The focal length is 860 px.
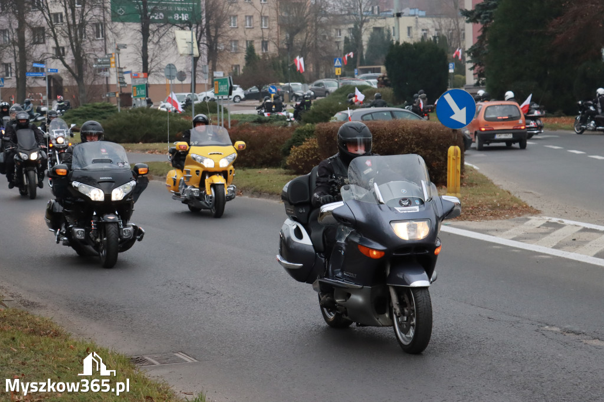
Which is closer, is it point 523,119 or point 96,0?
point 523,119

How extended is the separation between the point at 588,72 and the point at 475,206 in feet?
89.5

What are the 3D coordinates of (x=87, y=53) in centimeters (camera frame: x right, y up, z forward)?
(-1538, 1053, 6138)

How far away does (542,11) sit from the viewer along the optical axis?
41.0 m

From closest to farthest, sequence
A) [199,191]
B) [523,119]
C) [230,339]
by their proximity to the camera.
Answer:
[230,339] → [199,191] → [523,119]

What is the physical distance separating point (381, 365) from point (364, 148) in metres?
1.70

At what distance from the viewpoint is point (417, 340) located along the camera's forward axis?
5922mm

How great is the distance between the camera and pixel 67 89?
7544 cm

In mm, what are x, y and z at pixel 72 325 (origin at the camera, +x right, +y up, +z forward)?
(-1961, -1060, 7320)

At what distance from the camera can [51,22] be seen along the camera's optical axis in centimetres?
5741

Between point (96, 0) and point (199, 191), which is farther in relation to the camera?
point (96, 0)

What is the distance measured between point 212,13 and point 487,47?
3822 centimetres

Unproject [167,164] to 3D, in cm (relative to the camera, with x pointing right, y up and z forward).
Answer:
(-367, 99, 2344)

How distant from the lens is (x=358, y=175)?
6.18 m

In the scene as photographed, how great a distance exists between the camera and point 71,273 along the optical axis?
389 inches

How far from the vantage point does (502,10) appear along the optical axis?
42.2 metres

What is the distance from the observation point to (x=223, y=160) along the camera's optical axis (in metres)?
14.5

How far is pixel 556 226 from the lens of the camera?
12648 mm

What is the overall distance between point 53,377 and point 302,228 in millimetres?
2388

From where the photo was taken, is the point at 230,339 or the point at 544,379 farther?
the point at 230,339

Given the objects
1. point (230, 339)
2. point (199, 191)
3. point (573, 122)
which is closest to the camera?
point (230, 339)

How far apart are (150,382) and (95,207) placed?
16.9ft

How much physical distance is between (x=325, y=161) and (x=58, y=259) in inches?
209
